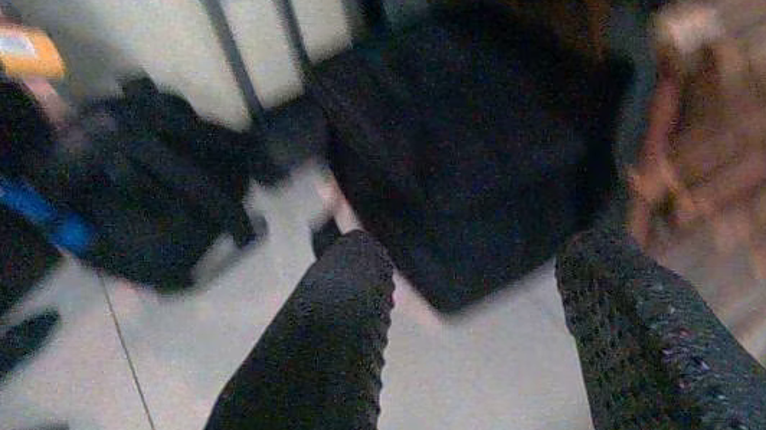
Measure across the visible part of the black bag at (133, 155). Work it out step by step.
Actual span ≈ 25.7 cm
Opposite edges: (96, 102), (204, 254)
Span in pixels = √((204 - 96)² + (254 - 102)²) = 186 px
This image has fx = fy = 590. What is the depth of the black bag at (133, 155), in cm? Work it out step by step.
Depth = focal length · actual span / span in pixels = 590 · 25.7 / 186 = 81.5 cm
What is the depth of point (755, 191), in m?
0.58
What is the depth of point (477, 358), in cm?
79.0
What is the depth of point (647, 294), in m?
0.07
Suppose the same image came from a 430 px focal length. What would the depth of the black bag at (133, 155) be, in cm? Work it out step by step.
Depth = focal length · actual span / span in pixels = 430 · 25.7 / 186 = 59.4 cm
